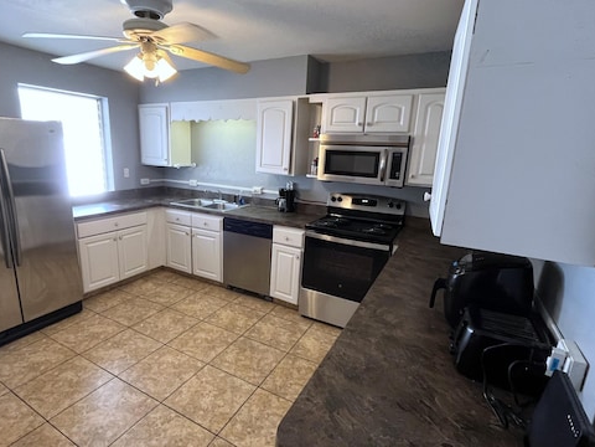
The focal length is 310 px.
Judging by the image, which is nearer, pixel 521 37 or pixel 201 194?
pixel 521 37

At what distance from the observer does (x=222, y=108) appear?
136 inches

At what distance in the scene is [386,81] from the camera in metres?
3.06

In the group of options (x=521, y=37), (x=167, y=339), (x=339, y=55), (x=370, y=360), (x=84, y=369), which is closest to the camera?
(x=521, y=37)

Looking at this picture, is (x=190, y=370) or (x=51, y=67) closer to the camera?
(x=190, y=370)

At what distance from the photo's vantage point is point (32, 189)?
231 centimetres

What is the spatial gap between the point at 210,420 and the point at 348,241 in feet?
5.53

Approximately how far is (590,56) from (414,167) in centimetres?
205

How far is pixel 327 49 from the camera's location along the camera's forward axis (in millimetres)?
2832

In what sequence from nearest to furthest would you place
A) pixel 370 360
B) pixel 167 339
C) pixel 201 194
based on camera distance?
pixel 370 360
pixel 167 339
pixel 201 194

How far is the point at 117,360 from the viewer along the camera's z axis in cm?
223

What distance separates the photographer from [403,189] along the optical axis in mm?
3114

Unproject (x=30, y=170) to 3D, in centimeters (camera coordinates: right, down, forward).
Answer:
(-214, -42, 228)

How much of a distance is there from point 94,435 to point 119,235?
2.09 metres

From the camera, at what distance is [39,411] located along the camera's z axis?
5.69 ft

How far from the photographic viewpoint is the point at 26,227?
2.30 m

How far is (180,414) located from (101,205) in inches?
102

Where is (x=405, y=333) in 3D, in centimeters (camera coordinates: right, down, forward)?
(42, 44, 130)

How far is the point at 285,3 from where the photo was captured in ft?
6.34

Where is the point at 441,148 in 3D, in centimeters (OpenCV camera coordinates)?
(53, -28, 123)

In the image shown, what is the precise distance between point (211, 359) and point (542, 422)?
207 cm

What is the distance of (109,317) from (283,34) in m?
2.94

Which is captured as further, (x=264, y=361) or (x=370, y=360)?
(x=264, y=361)
